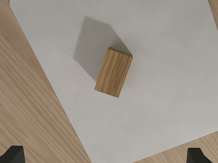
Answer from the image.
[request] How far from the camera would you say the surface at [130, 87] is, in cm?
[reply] about 32cm
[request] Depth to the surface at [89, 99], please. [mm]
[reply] about 326mm
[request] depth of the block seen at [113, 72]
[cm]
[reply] about 28cm
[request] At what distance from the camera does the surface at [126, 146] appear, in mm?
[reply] about 339mm
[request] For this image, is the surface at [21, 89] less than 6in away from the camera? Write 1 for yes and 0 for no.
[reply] 0
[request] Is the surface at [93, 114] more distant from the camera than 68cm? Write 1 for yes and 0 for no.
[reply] 0
